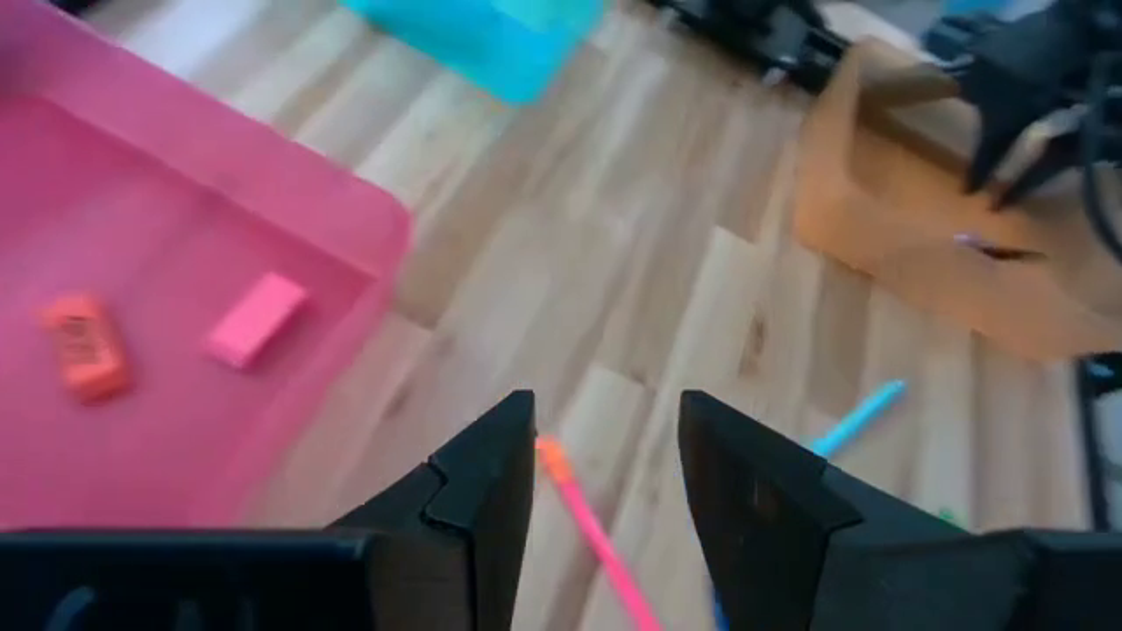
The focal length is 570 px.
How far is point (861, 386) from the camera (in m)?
0.381
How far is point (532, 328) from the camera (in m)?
0.332
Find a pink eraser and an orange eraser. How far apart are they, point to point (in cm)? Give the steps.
Pink eraser: at (258, 319), depth ~ 28.2 cm
Orange eraser: at (86, 344), depth ~ 26.0 cm
Difference in the image plane ~ 7.0 cm
Depth difference = 28.2 - 26.0 = 2.2 cm
Total distance = sqrt(difference in the image plane**2 + depth difference**2) = sqrt(7.0**2 + 2.2**2) = 7.3 cm
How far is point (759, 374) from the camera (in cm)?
36.2
